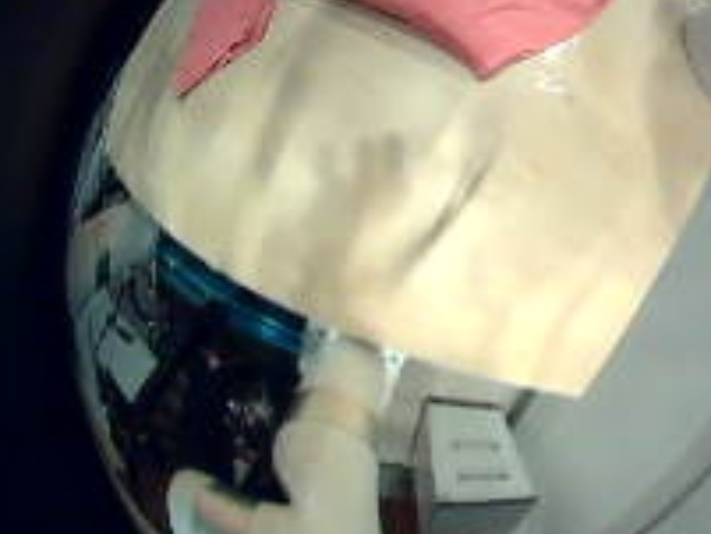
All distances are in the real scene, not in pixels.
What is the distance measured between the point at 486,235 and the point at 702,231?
2.623 feet

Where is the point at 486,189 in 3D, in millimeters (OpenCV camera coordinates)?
(122, -81, 245)

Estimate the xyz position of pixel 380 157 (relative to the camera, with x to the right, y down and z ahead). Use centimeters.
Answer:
(1.6, -10.5, 26.8)

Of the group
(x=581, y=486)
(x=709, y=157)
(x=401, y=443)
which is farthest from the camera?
(x=401, y=443)

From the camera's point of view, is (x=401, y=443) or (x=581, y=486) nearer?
(x=581, y=486)

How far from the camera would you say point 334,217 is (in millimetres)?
299

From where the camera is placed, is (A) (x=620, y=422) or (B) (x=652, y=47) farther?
(A) (x=620, y=422)

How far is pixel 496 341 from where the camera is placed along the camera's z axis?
29.0 cm

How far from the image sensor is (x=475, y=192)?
0.250 meters

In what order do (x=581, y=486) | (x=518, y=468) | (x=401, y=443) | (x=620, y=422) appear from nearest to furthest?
(x=620, y=422) → (x=581, y=486) → (x=518, y=468) → (x=401, y=443)

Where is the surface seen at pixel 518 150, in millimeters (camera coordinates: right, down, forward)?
(147, -124, 224)

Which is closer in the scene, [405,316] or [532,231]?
[532,231]

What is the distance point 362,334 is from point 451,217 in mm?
168

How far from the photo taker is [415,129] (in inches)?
9.89

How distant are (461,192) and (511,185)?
0.173 ft

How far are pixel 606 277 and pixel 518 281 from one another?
0.127 m

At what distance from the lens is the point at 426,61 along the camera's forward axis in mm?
231

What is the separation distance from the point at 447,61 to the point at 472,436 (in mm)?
1232

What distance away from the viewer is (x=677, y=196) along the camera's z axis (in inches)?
6.20

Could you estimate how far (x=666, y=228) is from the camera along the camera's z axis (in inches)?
6.89

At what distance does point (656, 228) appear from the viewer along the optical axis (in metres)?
0.182

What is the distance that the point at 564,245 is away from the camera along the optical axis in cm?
23.4

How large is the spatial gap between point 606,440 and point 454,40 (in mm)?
1060
